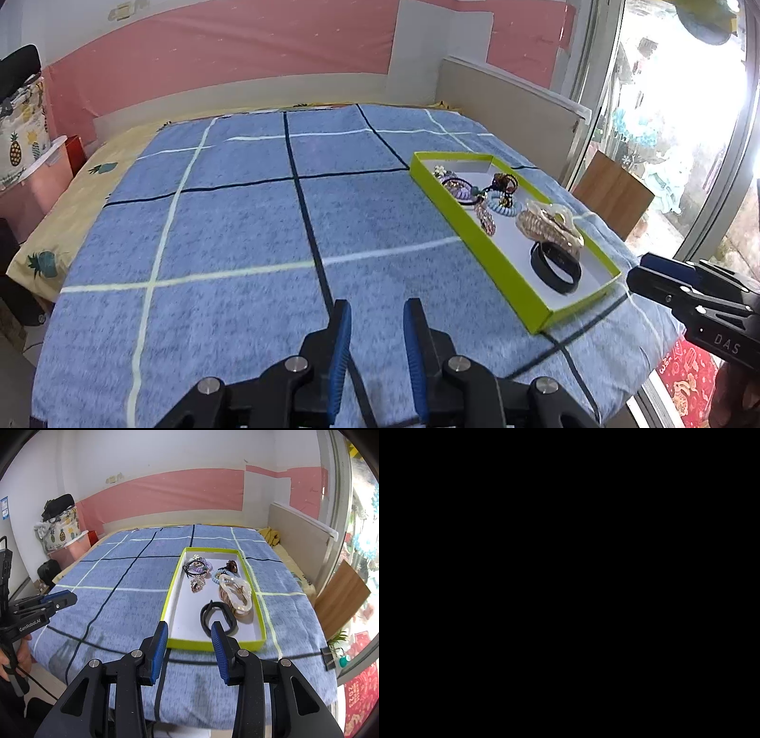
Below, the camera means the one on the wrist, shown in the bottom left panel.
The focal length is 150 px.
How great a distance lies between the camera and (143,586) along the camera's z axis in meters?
0.320

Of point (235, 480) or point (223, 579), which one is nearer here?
point (223, 579)

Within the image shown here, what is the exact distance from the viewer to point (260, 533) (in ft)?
3.903

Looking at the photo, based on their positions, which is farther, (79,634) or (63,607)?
(79,634)

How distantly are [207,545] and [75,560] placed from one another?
143.9cm

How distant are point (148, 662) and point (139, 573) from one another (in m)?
0.322

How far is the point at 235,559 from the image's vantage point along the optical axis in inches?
15.21

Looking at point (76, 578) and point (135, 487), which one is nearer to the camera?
point (76, 578)

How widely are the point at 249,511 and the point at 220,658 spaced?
1.589 meters

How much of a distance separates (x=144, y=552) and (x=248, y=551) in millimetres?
342

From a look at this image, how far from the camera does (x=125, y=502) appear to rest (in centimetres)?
137.1

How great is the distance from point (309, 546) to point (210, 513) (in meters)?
1.046

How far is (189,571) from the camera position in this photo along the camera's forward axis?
351 millimetres

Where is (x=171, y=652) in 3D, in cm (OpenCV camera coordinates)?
(-2.4, 8.9, 19.2)

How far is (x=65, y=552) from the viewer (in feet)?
3.540

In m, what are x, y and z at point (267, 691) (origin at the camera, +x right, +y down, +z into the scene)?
(0.103, 0.133, 0.133)

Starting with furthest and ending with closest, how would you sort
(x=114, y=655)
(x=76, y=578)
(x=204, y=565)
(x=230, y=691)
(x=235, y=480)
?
(x=235, y=480) > (x=76, y=578) > (x=204, y=565) > (x=114, y=655) > (x=230, y=691)

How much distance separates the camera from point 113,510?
143.9 cm

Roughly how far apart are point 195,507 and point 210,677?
60.38 inches

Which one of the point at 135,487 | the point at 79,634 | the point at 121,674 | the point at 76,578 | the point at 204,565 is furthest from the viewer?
the point at 135,487

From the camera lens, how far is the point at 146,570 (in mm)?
373

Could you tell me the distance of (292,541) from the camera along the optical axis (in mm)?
837

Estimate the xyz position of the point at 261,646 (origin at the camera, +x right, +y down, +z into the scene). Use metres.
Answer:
(0.110, 0.088, 0.187)
